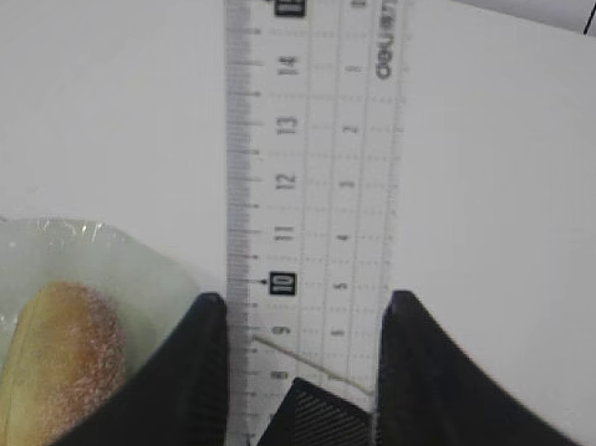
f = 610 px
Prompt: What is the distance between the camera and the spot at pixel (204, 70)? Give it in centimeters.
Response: 64.8 cm

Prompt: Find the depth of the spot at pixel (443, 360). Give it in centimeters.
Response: 9.1 cm

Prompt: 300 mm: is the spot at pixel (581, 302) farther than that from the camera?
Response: Yes

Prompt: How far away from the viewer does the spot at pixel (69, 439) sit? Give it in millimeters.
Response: 75 mm

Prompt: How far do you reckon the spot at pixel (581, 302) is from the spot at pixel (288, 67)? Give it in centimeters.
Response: 41.9 cm

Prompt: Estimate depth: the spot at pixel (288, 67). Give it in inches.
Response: 3.6 in

